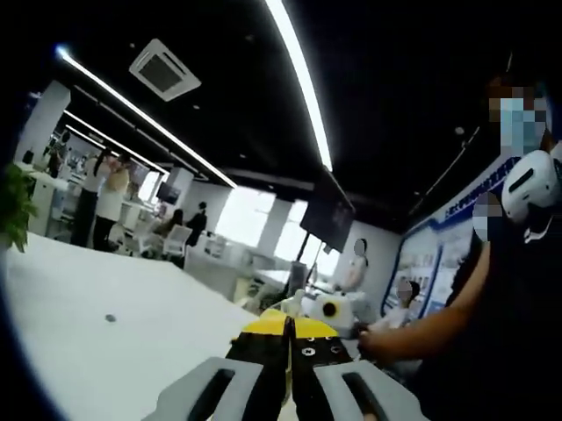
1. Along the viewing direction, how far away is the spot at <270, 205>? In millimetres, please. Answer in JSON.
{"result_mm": 5091}
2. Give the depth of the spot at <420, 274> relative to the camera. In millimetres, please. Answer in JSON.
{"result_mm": 2200}
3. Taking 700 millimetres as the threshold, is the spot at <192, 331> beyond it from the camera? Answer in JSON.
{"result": false}
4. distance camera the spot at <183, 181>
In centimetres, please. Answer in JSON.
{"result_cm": 533.4}
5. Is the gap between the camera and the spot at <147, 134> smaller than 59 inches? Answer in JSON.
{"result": false}
